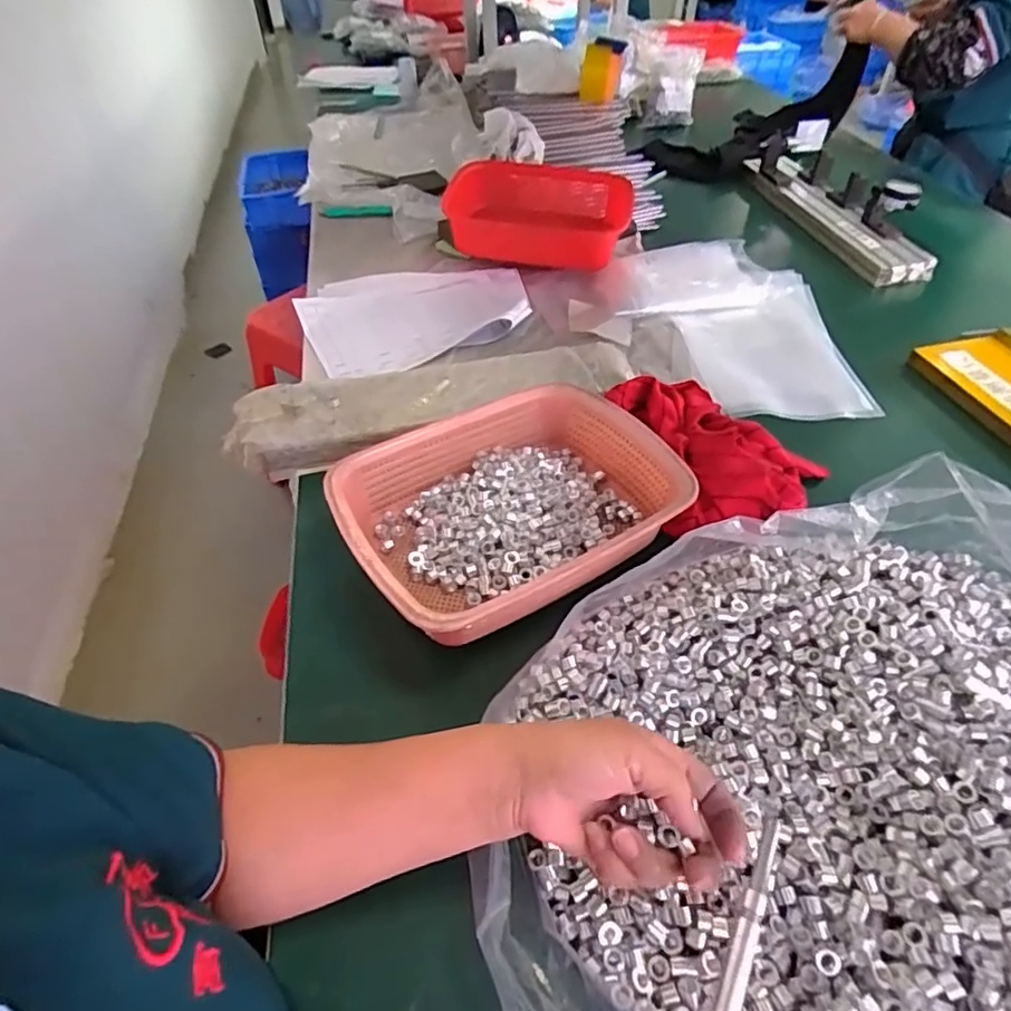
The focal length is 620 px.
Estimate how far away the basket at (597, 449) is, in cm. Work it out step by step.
Opposite edges: (369, 580), (659, 436)
Real size ≈ 29.9 cm
Size in the image = √((659 - 369)² + (580 - 436)²) = 324 px
Depth = focal length × real size / size in the image = 620 × 29.9 / 324 = 57.2 cm
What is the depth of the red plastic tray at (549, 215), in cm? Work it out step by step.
Opposite edges: (441, 203), (631, 221)
Real size ≈ 32.1 cm
Size in the image = √((631 - 441)² + (221 - 203)²) = 191 px
Depth = focal length × real size / size in the image = 620 × 32.1 / 191 = 104.2 cm
